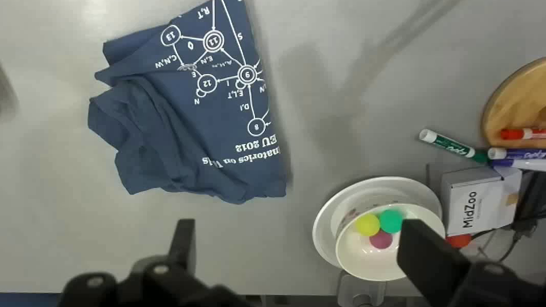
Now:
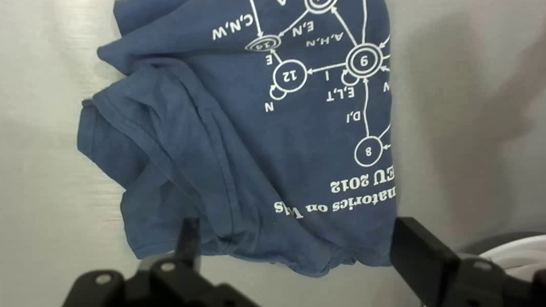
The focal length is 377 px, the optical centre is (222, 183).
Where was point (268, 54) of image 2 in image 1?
[193, 71]
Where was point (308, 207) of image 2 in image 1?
[225, 160]
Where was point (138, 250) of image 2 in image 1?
[129, 188]
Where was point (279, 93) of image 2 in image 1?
[202, 93]
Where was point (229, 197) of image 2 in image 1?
[174, 155]
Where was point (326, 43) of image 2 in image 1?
[223, 65]
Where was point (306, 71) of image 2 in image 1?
[216, 80]
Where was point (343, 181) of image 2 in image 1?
[243, 145]
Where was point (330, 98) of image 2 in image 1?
[229, 96]
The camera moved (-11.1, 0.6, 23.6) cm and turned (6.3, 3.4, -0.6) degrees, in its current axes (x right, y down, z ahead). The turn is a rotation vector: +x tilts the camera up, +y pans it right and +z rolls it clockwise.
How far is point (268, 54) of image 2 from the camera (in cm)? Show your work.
Match in image 1: (193, 71)
Lens distortion: small
Without the rotation = (193, 71) rotated by (-6.3, -3.4, 0.6) degrees = (172, 114)
Shift in x = 172 - 268 = -96 px
Pixels from centre = 172 - 222 = -50 px
Depth = (focal length × move right - pixels from centre × move ahead) / shift = (377 × (-11.1) - (-50) × 23.6) / (-96) = (-4184.7 - (-1180)) / (-96) = -3004.7 / (-96) = 31.3 cm
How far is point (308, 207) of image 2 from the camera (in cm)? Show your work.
Match in image 1: (225, 160)
Lens distortion: small
Without the rotation = (225, 160) rotated by (-6.3, -3.4, 0.6) degrees = (203, 201)
Shift in x = 203 - 308 = -105 px
Pixels from centre = 203 - 222 = -19 px
Depth = (focal length × move right - pixels from centre × move ahead) / shift = (377 × (-11.1) - (-19) × 23.6) / (-105) = (-4184.7 - (-448.4)) / (-105) = -3736.3 / (-105) = 35.6 cm
